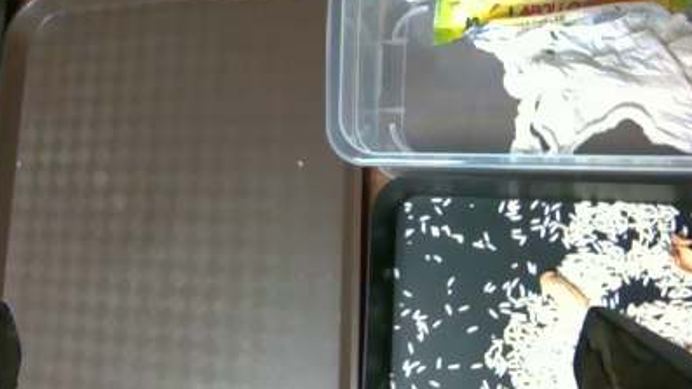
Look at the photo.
Counting only the direction the gripper points, the black tray at (684, 194) is ahead of the jaw tips by 0.20 m.
The arm's lateral step to align the jaws with the black tray at (684, 194) is 0.22 m to the right.
